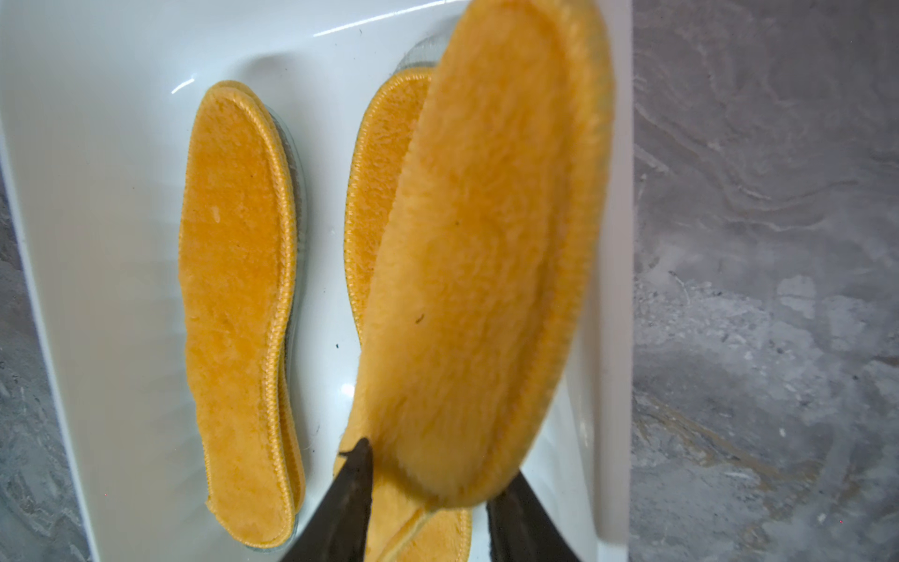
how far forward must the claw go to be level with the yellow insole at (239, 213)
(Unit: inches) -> 3.6 in.
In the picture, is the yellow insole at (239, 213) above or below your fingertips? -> Above.
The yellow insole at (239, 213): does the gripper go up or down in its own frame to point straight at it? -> Up.
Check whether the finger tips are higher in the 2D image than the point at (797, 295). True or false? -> False.
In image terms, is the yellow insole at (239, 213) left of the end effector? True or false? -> True.
